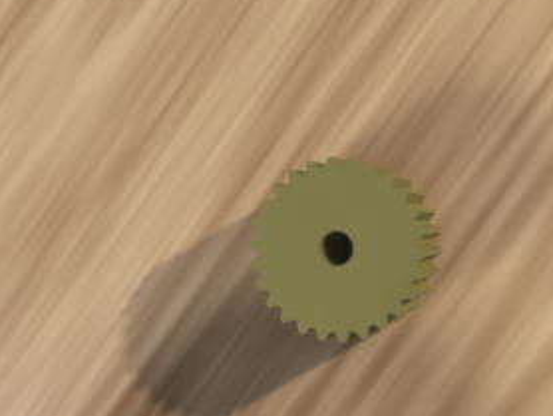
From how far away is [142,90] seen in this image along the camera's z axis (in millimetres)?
220

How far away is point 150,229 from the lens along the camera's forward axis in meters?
0.219

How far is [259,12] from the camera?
211mm

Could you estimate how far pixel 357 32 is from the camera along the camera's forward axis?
0.203 m

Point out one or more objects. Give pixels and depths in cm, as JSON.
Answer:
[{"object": "gear", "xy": [317, 247], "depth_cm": 18.4}]

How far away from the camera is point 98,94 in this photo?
0.224 metres

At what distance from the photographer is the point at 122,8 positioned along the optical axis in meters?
0.222

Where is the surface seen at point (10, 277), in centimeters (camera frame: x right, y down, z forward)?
(-6.4, 1.7, 23.1)

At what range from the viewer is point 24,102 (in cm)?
23.0

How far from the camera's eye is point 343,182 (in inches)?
7.19
